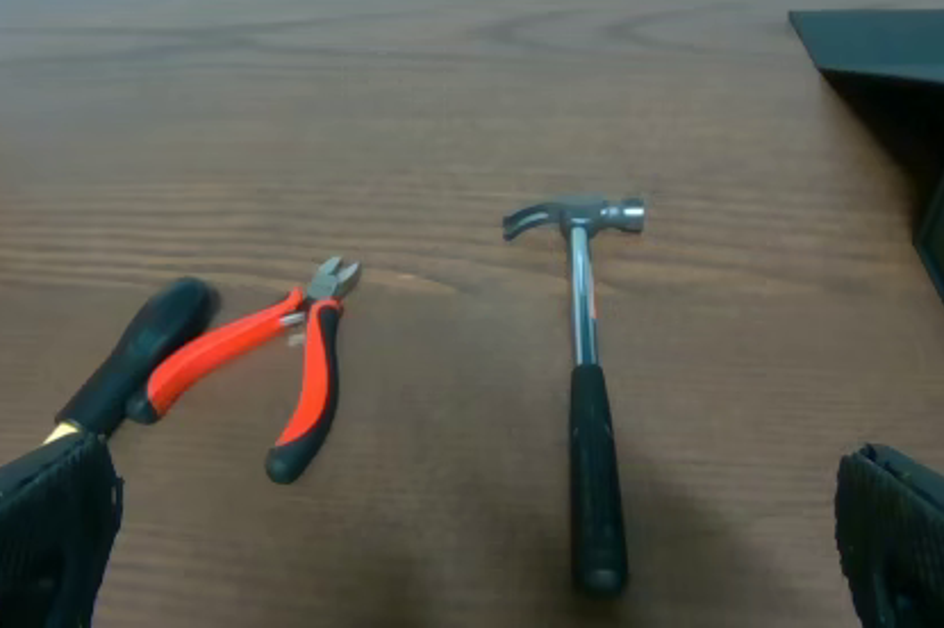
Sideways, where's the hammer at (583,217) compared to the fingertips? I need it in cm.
About 4.8cm right.
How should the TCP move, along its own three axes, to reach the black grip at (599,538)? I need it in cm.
The gripper should go 3.8cm right, 11.8cm down and 9.2cm forward.
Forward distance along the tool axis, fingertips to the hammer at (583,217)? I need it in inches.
9.5in from the fingertips.
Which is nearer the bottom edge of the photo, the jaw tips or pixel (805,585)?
Pixel (805,585) is closer to the bottom edge than the jaw tips.
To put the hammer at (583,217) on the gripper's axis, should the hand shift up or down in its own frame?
For pointing at the hammer at (583,217), the required vertical shift in the tool frame is down.
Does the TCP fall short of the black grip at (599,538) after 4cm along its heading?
yes
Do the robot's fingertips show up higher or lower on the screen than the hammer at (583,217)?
The robot's fingertips are lower in the picture.
